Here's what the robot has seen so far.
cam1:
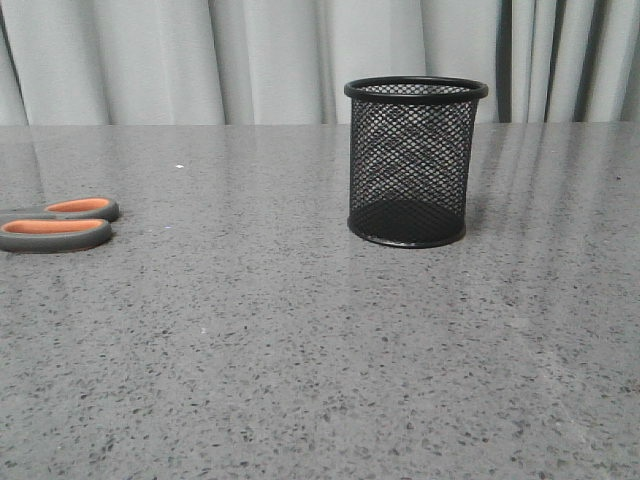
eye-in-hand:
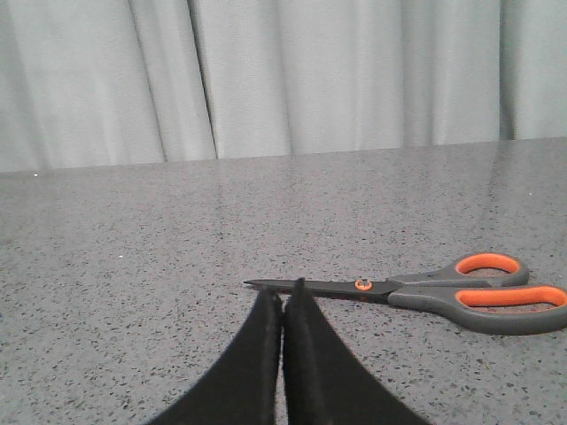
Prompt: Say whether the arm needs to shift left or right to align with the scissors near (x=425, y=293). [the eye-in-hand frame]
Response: Right

